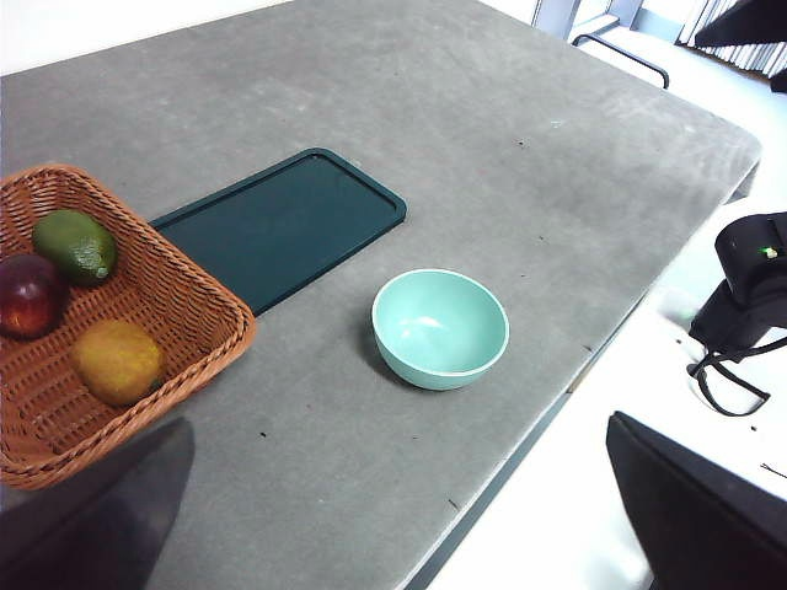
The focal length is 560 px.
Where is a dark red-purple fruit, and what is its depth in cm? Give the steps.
Position in the image: (28, 296)
Opposite edges: (34, 255), (34, 338)
Size in the image = 338 - 255 = 83 px
Physical size ≈ 6.7 cm
Distance = focal length · physical size / size in the image = 560 · 6.7 / 83 = 45.2 cm
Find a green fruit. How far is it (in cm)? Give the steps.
Position in the image: (75, 243)
Opposite edges: (44, 216), (111, 274)
Size in the image = √((111 - 44)² + (274 - 216)²) = 89 px
Physical size ≈ 7.4 cm
Distance = focal length · physical size / size in the image = 560 · 7.4 / 89 = 46.6 cm
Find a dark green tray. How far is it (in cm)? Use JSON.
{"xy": [282, 224], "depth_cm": 60.7}
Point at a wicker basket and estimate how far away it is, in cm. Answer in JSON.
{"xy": [197, 314], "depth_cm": 46.9}
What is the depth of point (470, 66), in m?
0.93
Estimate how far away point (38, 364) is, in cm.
44.8
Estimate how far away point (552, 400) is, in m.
0.51
